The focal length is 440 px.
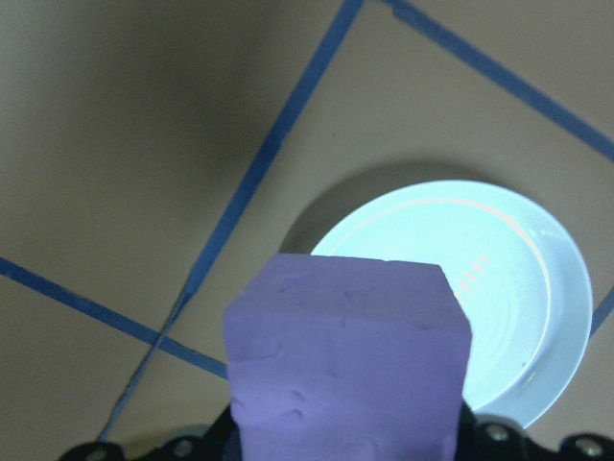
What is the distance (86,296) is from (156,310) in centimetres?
4.2

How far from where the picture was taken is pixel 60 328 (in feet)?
0.90

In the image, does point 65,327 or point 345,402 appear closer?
point 345,402

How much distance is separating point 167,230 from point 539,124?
224 mm

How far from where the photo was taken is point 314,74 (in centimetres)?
24.2

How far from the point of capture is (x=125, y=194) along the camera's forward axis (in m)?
0.26

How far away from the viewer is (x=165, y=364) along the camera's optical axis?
0.28 metres

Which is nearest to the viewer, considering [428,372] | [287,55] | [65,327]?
[428,372]

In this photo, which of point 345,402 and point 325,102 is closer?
point 345,402

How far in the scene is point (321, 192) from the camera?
259mm

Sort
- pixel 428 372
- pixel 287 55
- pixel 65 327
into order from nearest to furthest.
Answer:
pixel 428 372
pixel 287 55
pixel 65 327

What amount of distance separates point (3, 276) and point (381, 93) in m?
0.25

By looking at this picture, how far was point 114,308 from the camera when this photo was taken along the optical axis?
27.2cm

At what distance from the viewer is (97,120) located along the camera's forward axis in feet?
0.80

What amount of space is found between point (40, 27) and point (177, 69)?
74 mm

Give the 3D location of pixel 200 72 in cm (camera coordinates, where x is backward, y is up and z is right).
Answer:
(-24.0, 8.5, -5.9)

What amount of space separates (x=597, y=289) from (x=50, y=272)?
1.115ft

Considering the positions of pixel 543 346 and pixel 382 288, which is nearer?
pixel 382 288

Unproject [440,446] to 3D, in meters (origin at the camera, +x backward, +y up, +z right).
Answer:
(-0.108, -0.053, 0.032)

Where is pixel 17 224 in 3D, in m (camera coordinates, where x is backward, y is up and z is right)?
(-0.257, 0.003, -0.170)

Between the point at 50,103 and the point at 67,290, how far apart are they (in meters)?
0.11

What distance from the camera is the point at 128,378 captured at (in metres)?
0.28

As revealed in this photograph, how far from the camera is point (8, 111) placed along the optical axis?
9.50 inches
